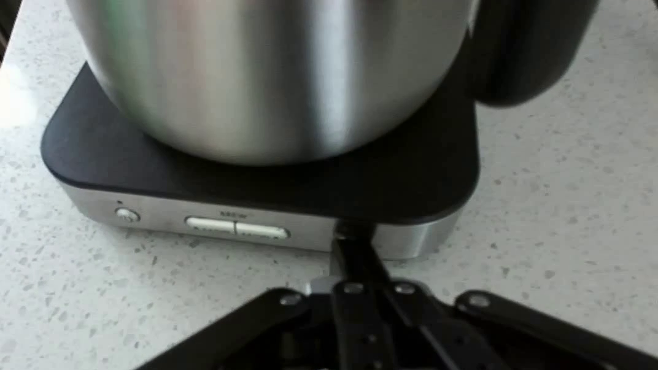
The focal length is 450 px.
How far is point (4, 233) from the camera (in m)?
0.207
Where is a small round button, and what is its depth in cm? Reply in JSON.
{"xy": [124, 213], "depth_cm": 17.7}
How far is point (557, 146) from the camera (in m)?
0.214
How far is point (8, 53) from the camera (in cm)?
27.9
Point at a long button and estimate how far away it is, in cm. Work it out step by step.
Position in the image: (209, 224)
Endpoints: (185, 221), (234, 227)
Size in the image = sqrt((234 - 185)^2 + (227 - 221)^2) = 49 px
Actual size: about 1.9 cm
Depth = focal length * actual size / size in the image = 450 * 1.9 / 49 = 17.4 cm
